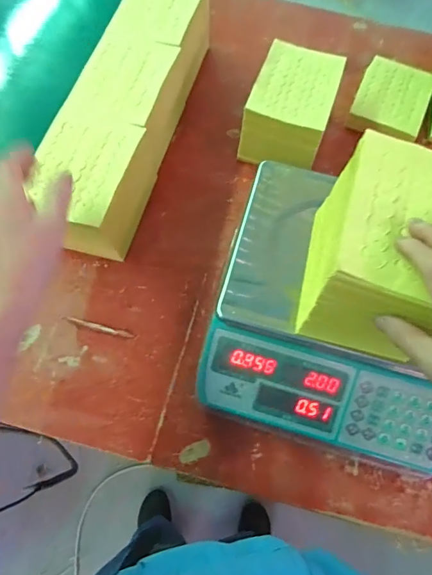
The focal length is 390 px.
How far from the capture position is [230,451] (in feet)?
1.539

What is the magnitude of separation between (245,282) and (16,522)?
1.062 metres

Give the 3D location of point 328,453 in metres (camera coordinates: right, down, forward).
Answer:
(0.135, 0.200, 0.470)

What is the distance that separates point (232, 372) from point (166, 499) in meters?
0.914

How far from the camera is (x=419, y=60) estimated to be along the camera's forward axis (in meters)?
0.738

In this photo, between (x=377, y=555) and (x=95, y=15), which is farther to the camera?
(x=377, y=555)

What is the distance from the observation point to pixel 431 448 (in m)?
0.432

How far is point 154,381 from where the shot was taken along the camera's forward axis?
495 millimetres

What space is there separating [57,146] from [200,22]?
1.144ft

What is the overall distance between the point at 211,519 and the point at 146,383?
2.870 ft

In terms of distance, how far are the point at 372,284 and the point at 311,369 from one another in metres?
0.149

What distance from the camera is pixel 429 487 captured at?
0.459m

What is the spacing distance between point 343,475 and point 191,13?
0.681 m

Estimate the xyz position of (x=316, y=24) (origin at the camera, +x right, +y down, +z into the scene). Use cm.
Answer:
(19.3, -50.4, 74.8)

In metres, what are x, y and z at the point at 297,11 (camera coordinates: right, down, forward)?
(0.160, -0.545, 0.773)

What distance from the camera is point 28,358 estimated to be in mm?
498

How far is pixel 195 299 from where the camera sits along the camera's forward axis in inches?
21.37

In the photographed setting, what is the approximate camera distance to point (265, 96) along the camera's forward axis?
556 millimetres

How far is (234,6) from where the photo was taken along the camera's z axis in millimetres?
807

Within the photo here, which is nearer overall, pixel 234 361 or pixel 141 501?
pixel 234 361

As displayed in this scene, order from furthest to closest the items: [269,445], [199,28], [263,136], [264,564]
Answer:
[199,28] > [263,136] > [269,445] > [264,564]

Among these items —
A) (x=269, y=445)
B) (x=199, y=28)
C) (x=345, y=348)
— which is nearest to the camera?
(x=345, y=348)

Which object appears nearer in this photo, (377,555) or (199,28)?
(199,28)
